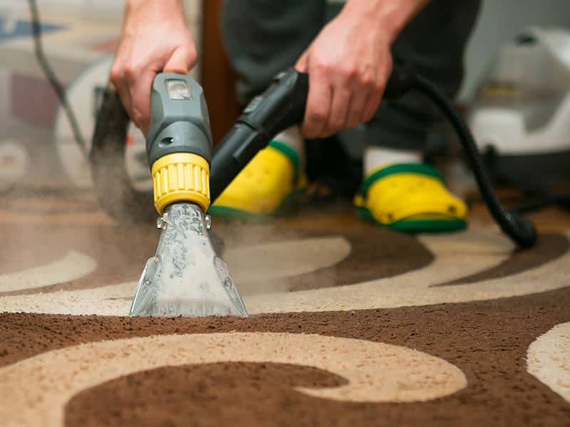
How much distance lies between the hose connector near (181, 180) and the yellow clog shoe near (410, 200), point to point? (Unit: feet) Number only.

2

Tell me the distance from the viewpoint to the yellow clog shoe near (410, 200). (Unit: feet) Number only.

6

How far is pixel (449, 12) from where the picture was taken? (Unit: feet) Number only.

6

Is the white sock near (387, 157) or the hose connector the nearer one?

hose connector

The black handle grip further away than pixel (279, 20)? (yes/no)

no

